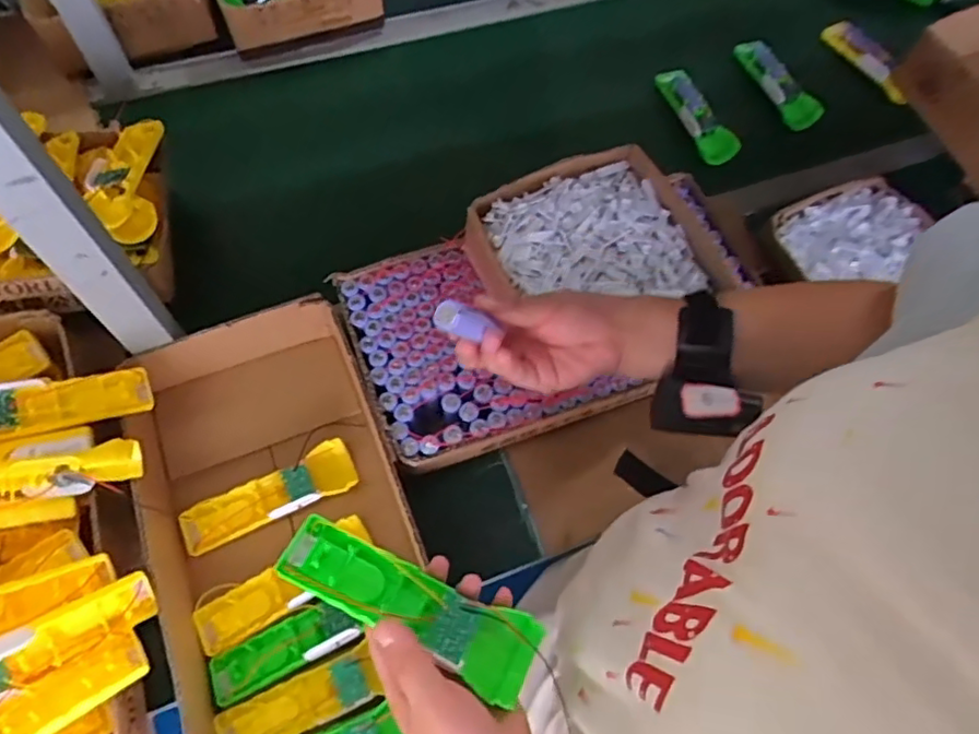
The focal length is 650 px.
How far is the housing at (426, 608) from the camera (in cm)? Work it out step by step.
Edge pixels: (280, 555), (529, 672)
Real size ~ 16.6 cm
Apparent size = sqrt((529 - 280)**2 + (672 - 555)**2) = 275 px
Distance = focal length * real size / apparent size = 650 * 16.6 / 275 = 39.2 cm
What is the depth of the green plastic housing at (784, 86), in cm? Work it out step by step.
Edge pixels: (739, 44), (813, 125)
Real size ~ 14.9 cm
Apparent size = sqrt((813 - 739)**2 + (125 - 44)**2) = 110 px
Distance = focal length * real size / apparent size = 650 * 14.9 / 110 = 88.0 cm
